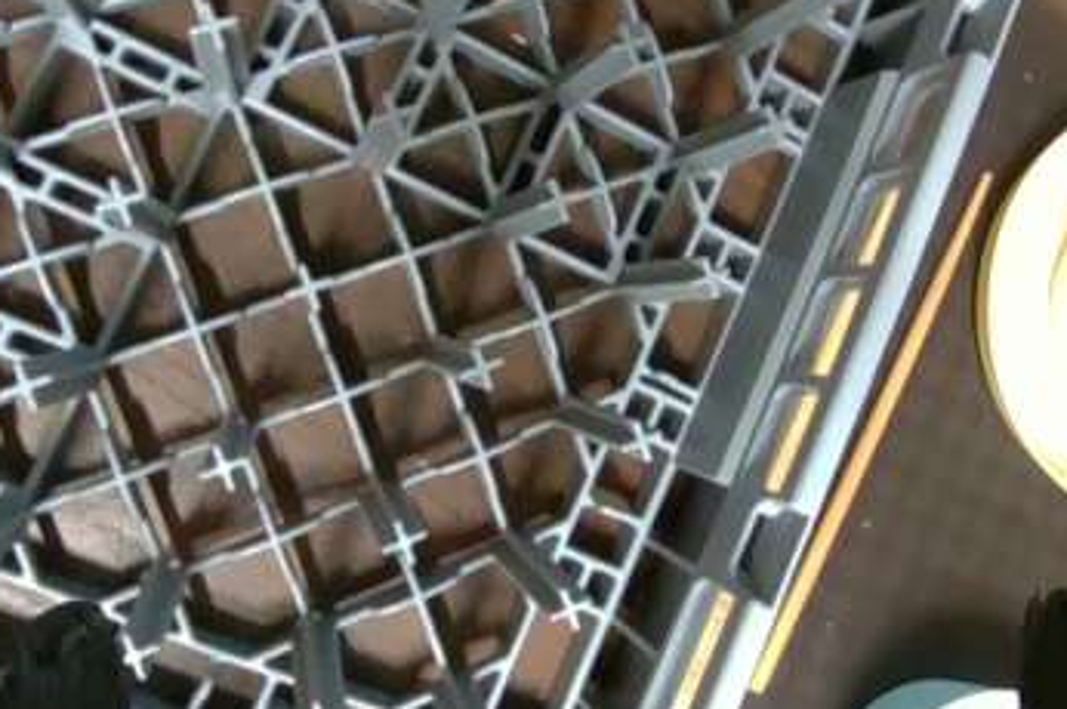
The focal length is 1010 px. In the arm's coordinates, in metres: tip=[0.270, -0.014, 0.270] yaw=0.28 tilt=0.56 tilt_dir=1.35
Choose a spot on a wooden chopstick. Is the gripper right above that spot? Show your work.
Wooden chopstick: at (969, 217)
Spot straight below the gripper: (336, 410)
Gap right in the picture ≈ 0.265 m
Gap up in the picture ≈ 0.078 m
Picture right, in the arm's axes = (cos(yaw), sin(yaw)) = (cos(0.28), sin(0.28)) = (0.961, 0.276)
Picture up, in the arm's axes = (-sin(yaw), cos(yaw)) = (-0.276, 0.961)
Move = gap right × picture right + gap up × picture up = 0.265 × (0.961, 0.276) + 0.078 × (-0.276, 0.961) = (0.233, 0.148) m
Goal = tip + move = (0.270, -0.014) + (0.233, 0.148) = (0.503, 0.134) m
Length of the move = √(0.233² + 0.148²) = 0.276 m
Lined up (within 0.02 m)? 0.276 ≥ 0.02, so no
